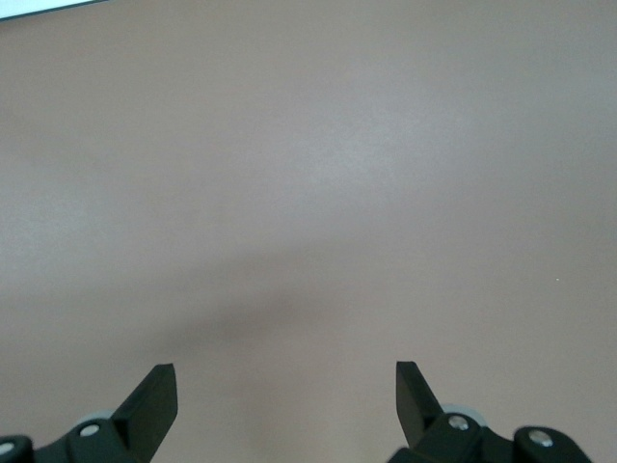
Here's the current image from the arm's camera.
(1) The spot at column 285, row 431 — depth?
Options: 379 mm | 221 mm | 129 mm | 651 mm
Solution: 651 mm
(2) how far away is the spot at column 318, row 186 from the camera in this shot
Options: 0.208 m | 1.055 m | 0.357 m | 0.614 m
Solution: 0.614 m
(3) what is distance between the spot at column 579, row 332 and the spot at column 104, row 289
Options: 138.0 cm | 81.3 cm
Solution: 81.3 cm
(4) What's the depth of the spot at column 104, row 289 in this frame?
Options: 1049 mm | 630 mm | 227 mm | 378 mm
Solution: 630 mm
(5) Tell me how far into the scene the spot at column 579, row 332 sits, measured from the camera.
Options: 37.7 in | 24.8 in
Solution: 24.8 in
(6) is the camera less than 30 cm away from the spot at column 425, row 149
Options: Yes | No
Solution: No
